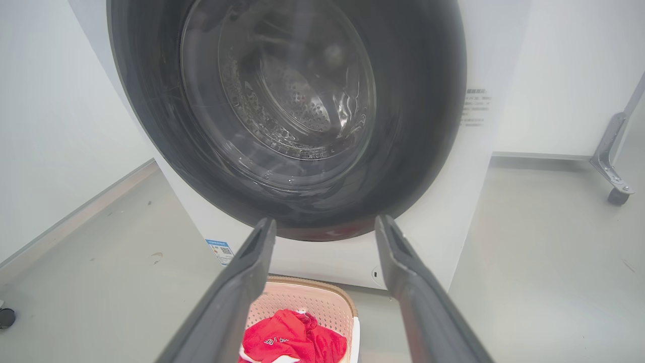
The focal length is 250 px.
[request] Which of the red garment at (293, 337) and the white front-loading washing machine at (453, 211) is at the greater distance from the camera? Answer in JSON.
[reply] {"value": "red garment"}
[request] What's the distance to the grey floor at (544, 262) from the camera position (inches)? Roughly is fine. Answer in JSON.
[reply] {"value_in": 21}
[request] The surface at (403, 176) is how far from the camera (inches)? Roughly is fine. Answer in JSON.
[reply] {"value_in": 13}
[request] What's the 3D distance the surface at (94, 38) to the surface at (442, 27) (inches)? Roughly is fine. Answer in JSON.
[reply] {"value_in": 17}
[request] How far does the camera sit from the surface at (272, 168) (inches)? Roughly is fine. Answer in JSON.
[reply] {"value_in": 18}
